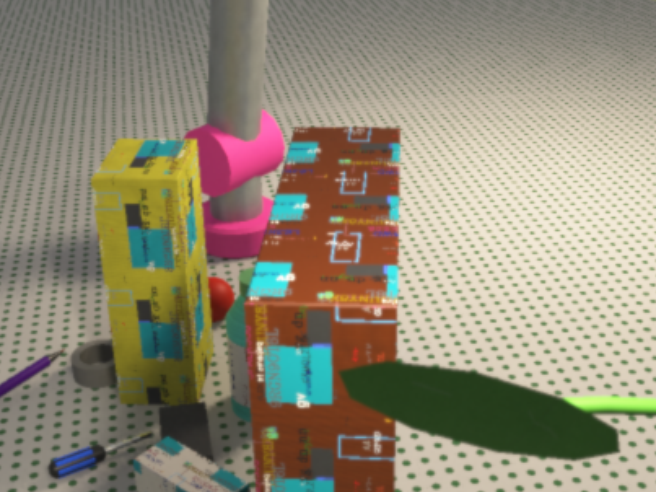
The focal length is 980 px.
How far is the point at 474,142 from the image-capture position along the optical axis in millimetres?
1320

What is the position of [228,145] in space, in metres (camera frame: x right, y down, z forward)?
(-0.100, -0.101, 0.983)

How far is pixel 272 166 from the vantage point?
1.041 meters

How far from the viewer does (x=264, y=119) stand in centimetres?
102.6

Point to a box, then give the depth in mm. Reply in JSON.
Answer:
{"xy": [155, 269], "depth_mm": 757}

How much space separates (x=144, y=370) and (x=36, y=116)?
758 millimetres

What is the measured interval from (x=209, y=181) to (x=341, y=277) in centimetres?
65.4

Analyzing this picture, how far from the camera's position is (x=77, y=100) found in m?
1.503

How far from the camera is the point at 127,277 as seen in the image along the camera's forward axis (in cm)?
76.2

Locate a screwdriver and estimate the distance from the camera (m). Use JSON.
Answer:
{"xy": [88, 456], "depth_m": 0.745}

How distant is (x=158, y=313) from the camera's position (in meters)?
0.776

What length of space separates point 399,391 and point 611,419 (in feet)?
2.063

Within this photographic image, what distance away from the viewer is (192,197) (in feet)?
2.559

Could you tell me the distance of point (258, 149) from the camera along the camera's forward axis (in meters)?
1.009

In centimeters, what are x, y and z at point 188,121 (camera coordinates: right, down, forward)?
(-20.3, -18.1, 141.1)
